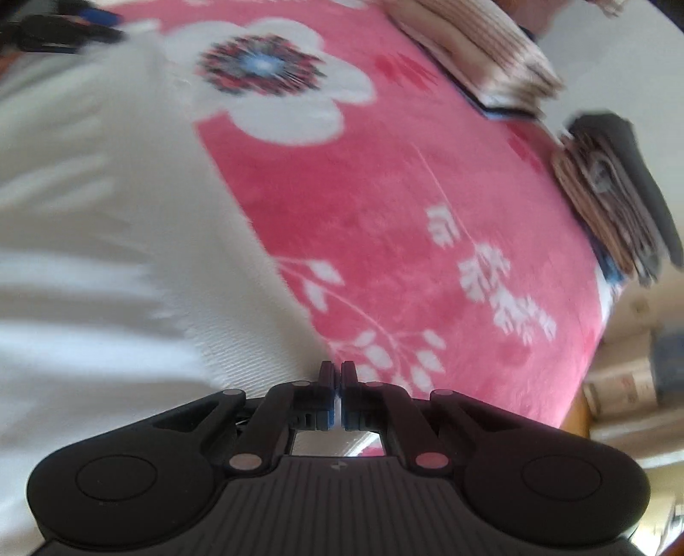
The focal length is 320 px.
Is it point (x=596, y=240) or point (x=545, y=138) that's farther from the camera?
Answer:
I'd go with point (x=545, y=138).
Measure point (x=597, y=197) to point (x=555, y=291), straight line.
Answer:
It's about 0.197 meters.
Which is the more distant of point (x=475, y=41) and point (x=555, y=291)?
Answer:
Point (x=475, y=41) is further.
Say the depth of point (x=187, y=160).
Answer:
Maybe 0.173 meters.
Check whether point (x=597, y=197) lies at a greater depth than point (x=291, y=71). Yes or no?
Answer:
Yes.
